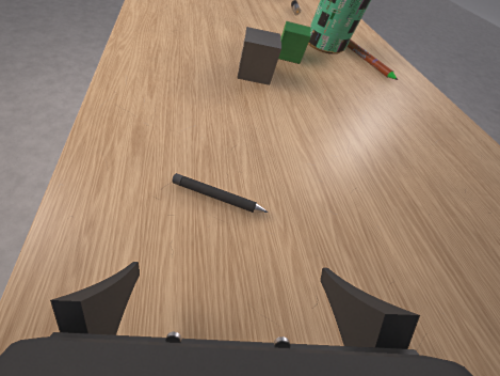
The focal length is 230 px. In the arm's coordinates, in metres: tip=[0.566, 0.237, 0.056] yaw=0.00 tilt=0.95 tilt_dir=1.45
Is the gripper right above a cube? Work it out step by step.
Cube: at (259, 56)
Spot straight below the gripper: (218, 287)
Gap right in the picture ~ 0.035 m
Gap up in the picture ~ 0.274 m
Picture right, in the arm's axes = (cos(yaw), sin(yaw)) = (cos(0.00), sin(0.00)) = (1.000, 0.000)
Picture up, in the arm's axes = (-sin(yaw), cos(yaw)) = (0.000, 1.000)
Move = gap right * picture right + gap up * picture up = 0.035 * (1.000, 0.000) + 0.274 * (0.000, 1.000) = (0.035, 0.274) m
Target = tip + move = (0.566, 0.237) + (0.035, 0.274) = (0.601, 0.511) m
Length of the move = sqrt(0.035**2 + 0.274**2) = 0.276 m
Lined up (within 0.02 m)? 0.276 >= 0.02, so no
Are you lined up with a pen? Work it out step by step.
Pen: at (218, 193)
Spot straight below the gripper: (218, 287)
Gap right in the picture ~ -0.005 m
Gap up in the picture ~ 0.072 m
Picture right, in the arm's axes = (cos(yaw), sin(yaw)) = (cos(0.00), sin(0.00)) = (1.000, 0.000)
Picture up, in the arm's axes = (-sin(yaw), cos(yaw)) = (0.000, 1.000)
Move = gap right * picture right + gap up * picture up = -0.005 * (1.000, 0.000) + 0.072 * (0.000, 1.000) = (-0.005, 0.072) m
Target = tip + move = (0.566, 0.237) + (-0.005, 0.072) = (0.561, 0.309) m
Length of the move = sqrt((-0.005)**2 + 0.072**2) = 0.072 m
Lined up (within 0.02 m)? 0.072 >= 0.02, so no
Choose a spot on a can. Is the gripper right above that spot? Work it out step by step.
Can: at (343, 2)
Spot straight below the gripper: (218, 287)
Gap right in the picture ~ 0.164 m
Gap up in the picture ~ 0.408 m
Picture right, in the arm's axes = (cos(yaw), sin(yaw)) = (cos(0.00), sin(0.00)) = (1.000, 0.000)
Picture up, in the arm's axes = (-sin(yaw), cos(yaw)) = (0.000, 1.000)
Move = gap right * picture right + gap up * picture up = 0.164 * (1.000, 0.000) + 0.408 * (0.000, 1.000) = (0.164, 0.408) m
Target = tip + move = (0.566, 0.237) + (0.164, 0.408) = (0.730, 0.645) m
Length of the move = sqrt(0.164**2 + 0.408**2) = 0.440 m
Lined up (within 0.02 m)? 0.440 >= 0.02, so no
